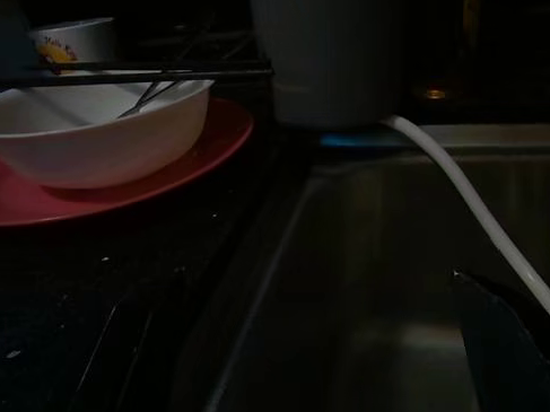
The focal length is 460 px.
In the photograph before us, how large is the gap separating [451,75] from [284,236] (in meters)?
0.209

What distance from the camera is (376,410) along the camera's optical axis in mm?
372

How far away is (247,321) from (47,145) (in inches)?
5.66

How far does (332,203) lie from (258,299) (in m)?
0.134

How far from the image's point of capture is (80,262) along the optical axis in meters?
0.218

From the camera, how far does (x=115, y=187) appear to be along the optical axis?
0.924ft

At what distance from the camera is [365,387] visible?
38.2 centimetres

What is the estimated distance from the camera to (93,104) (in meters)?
0.347

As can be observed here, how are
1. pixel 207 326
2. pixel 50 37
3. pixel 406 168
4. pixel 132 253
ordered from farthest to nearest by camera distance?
pixel 50 37 → pixel 406 168 → pixel 132 253 → pixel 207 326

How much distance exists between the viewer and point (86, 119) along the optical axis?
34.8 cm

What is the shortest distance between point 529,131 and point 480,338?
307 mm

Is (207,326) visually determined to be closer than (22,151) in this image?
Yes

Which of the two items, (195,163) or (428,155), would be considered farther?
(428,155)

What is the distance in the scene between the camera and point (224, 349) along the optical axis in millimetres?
193

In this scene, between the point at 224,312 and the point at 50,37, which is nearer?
the point at 224,312

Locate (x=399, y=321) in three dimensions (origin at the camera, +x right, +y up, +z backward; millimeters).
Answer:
(111, -104, -405)

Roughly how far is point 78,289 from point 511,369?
17.5cm

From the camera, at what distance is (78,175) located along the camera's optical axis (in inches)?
10.39

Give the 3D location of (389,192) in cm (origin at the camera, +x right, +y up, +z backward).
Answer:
(9.0, 1.1, -36.1)

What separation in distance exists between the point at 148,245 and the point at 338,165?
180mm

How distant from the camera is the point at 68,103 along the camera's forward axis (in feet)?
1.135

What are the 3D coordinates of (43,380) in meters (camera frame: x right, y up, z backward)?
(-0.078, -0.059, -0.152)

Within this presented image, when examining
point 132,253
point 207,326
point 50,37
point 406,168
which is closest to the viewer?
point 207,326
